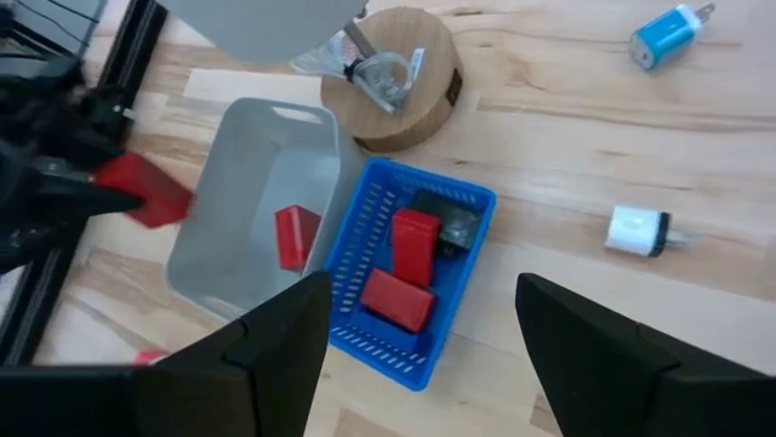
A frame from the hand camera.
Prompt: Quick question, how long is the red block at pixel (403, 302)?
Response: 6.1 cm

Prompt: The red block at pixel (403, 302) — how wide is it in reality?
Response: 3.4 cm

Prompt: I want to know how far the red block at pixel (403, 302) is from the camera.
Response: 33.1 cm

